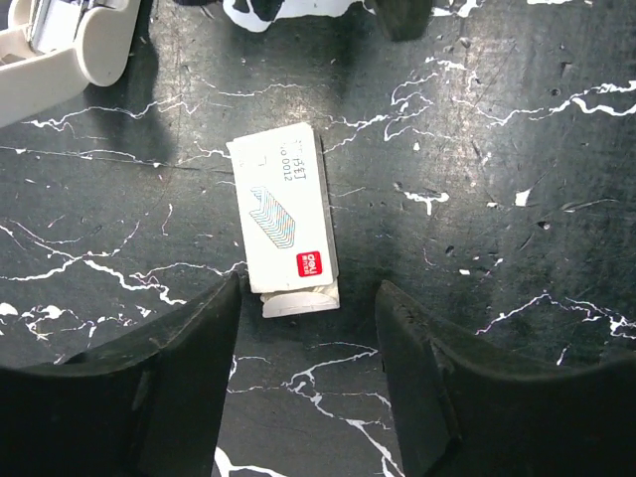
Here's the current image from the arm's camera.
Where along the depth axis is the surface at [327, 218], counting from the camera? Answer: 5.5 in.
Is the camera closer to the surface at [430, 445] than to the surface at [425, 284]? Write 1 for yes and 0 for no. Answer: 1
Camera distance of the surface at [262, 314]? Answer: 6.2 in.
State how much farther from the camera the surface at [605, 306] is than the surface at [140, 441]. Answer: 3.1 in.
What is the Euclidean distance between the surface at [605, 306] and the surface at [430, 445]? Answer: 4.3 in.
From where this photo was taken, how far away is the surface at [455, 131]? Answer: 5.6 in.
